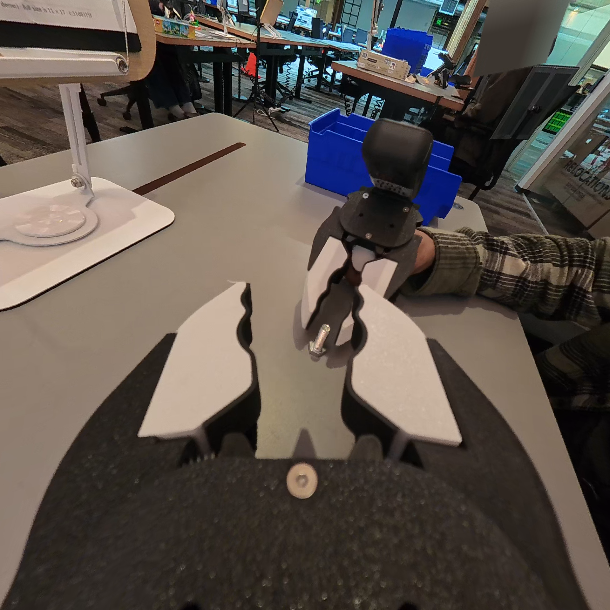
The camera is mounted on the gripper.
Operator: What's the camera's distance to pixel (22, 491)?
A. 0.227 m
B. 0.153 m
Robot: B.
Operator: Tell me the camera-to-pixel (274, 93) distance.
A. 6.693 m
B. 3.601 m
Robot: B.
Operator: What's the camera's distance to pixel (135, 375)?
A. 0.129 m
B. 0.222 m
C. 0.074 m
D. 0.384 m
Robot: C.
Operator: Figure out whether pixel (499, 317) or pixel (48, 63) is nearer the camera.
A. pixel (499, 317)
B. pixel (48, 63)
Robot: B.
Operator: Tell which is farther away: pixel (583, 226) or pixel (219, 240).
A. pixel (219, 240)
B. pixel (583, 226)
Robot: B.
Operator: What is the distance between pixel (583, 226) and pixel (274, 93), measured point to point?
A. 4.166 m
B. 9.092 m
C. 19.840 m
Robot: A.
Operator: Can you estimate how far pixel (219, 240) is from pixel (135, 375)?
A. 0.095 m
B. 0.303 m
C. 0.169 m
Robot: B.
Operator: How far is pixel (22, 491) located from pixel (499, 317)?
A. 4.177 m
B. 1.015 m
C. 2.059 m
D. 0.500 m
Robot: D.
